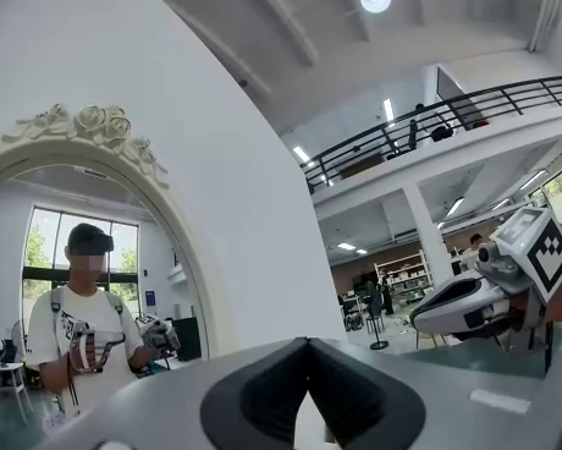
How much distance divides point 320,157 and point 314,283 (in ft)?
10.309

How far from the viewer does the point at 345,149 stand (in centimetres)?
330.4

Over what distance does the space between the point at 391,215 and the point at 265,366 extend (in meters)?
3.965

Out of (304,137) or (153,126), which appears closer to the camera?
(153,126)

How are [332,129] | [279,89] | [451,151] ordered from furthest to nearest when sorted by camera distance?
[332,129] → [279,89] → [451,151]

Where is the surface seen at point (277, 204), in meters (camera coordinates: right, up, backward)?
(-0.012, 0.078, -0.719)

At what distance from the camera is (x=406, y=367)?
0.052 m

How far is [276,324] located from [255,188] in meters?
0.426

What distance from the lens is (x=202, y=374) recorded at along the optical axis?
59mm

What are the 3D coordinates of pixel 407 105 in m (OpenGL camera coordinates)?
(2.836, 2.930, -3.458)

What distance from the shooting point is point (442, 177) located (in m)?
2.099

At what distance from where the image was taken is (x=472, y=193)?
106.42 inches

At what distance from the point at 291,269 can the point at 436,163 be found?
2.780 m

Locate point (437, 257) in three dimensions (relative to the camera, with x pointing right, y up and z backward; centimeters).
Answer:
(200.2, -35.9, -184.9)

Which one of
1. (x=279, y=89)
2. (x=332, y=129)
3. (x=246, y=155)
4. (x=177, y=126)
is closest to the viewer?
(x=177, y=126)

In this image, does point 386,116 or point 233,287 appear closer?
point 233,287

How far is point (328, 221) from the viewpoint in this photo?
3270 millimetres

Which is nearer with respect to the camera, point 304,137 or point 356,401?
point 356,401

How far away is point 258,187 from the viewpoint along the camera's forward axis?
635 mm

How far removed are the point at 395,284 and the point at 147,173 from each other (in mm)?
5934

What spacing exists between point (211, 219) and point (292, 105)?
439.3 centimetres

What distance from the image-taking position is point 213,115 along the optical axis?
1.819 feet

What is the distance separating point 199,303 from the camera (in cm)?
31.5
